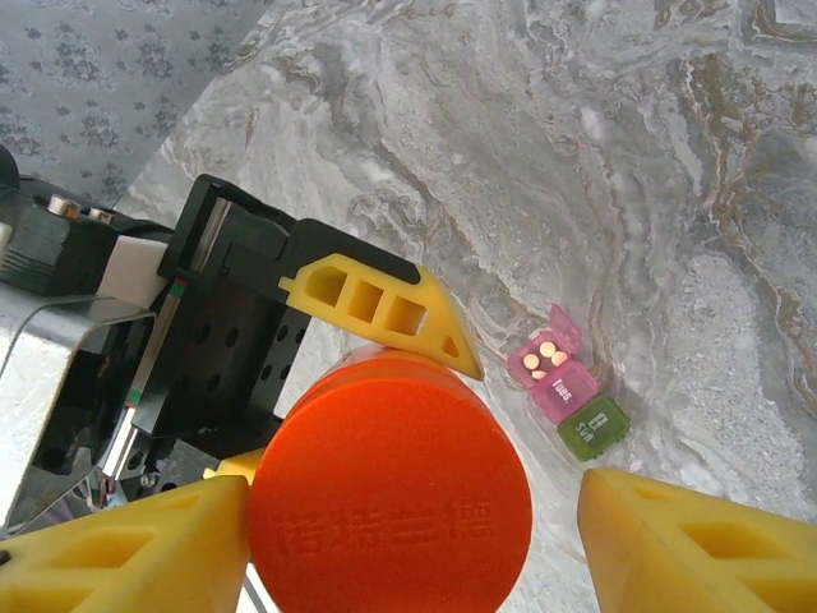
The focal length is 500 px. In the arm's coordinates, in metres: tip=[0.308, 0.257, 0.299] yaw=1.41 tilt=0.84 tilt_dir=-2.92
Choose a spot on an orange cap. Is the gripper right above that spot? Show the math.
Orange cap: pixel (389, 498)
Where the gripper would land: (415, 495)
Error right in the image ≈ 0.000 m
Error up in the image ≈ 0.000 m
Image right, in the arm's axes = (cos(yaw), sin(yaw)) = (cos(1.41), sin(1.41)) = (0.160, 0.987)
Image up, in the arm's axes = (-sin(yaw), cos(yaw)) = (-0.987, 0.160)
Move = error right * image right + error up * image up = 0.000 * (0.160, 0.987) + 0.000 * (-0.987, 0.160) = (0.000, 0.000) m
Goal = tip + move = (0.308, 0.257) + (0.000, 0.000) = (0.308, 0.257) m
Distance to move = sqrt(0.000^2 + 0.000^2) = 0.000 m
Lined up (within 0.02 m)? 0.000 < 0.02, so yes
